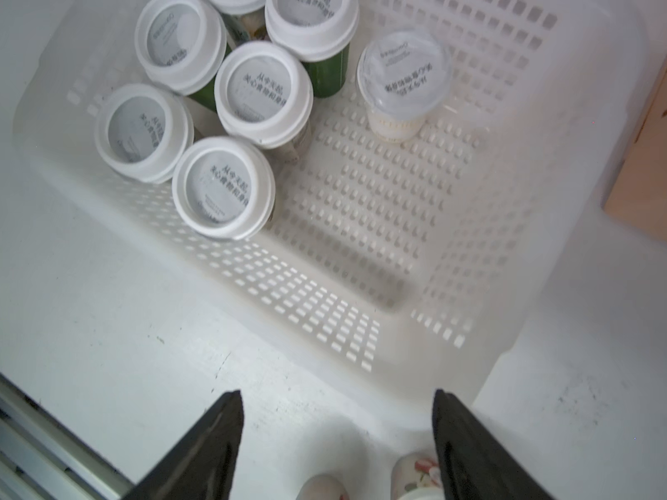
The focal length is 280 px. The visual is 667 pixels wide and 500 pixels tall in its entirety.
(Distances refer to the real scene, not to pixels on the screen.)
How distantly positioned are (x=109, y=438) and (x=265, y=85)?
336 mm

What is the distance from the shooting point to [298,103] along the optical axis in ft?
0.65

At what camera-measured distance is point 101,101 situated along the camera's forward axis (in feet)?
0.73

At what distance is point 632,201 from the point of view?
0.22 meters

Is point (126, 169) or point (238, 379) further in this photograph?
point (238, 379)

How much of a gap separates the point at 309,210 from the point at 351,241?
0.05 m

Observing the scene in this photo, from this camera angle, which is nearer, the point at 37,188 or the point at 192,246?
the point at 192,246

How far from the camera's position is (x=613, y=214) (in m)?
0.24

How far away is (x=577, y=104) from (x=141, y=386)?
0.41m

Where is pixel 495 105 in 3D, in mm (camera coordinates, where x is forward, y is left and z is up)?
(243, -141, 117)

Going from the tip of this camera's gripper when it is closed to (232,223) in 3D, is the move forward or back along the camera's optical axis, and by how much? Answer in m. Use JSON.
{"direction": "forward", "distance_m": 0.096}

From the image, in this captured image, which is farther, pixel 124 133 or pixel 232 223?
pixel 124 133

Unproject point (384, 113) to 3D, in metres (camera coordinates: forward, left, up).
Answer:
(0.212, -0.038, 0.097)

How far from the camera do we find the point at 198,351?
27.1cm

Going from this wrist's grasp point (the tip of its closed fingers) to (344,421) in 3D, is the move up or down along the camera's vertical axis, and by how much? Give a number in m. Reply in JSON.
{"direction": "down", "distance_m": 0.092}

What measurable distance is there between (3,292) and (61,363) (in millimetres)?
101

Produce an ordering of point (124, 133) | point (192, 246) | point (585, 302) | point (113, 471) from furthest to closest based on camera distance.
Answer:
point (113, 471)
point (585, 302)
point (124, 133)
point (192, 246)

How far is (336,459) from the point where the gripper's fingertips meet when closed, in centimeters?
19.7

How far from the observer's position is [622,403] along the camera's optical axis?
0.23m

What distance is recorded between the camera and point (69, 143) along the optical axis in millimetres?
206

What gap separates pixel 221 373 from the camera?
0.875ft

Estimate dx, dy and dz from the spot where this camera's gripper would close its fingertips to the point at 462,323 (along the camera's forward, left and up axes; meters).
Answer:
(0.075, -0.078, 0.009)

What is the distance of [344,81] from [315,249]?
16.0cm

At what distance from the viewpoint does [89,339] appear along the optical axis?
0.28 metres

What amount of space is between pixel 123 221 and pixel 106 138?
7.8 cm

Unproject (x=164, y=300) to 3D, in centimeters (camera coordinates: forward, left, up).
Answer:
(28.0, 17.0, -4.7)

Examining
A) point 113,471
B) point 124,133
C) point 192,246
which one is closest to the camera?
point 192,246
